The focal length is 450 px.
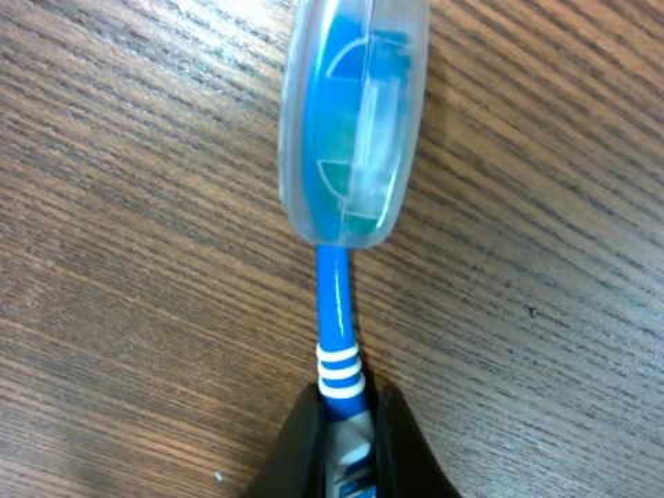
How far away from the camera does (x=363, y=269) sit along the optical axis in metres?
0.087

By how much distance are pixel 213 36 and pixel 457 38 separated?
0.041 metres

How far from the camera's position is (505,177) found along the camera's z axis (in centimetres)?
8.0

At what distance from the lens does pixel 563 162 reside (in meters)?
0.079

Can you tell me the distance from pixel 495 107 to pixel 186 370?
81 mm

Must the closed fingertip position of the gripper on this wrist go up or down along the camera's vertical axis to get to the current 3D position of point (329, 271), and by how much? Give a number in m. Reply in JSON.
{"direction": "up", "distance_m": 0.030}

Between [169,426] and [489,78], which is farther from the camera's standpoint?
[169,426]

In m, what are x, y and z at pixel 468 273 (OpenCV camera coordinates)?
(0.027, 0.005, 0.087)

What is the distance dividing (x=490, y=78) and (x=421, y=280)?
39 mm

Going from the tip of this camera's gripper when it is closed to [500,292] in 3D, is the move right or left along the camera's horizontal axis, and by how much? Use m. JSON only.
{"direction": "right", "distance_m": 0.030}

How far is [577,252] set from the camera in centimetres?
8.4

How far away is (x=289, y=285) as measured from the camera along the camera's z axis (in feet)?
0.293

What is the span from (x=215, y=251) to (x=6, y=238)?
0.134ft

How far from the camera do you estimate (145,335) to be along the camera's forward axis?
3.74 inches

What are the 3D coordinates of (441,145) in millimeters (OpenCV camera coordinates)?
(20, -18, 79)

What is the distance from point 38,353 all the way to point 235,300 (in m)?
0.045

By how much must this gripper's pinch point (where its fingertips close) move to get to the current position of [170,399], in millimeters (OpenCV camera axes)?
(-39, -1, 5)

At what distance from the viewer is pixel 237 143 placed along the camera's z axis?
0.081m

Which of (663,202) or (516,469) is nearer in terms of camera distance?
(663,202)

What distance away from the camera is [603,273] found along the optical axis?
0.085 metres

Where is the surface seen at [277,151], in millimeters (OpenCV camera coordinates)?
(-10, -17, 81)

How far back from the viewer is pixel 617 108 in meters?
0.075

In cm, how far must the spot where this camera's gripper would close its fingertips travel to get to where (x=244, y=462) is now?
3.0

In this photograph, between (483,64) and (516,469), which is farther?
(516,469)

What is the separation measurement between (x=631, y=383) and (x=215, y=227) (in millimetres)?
93
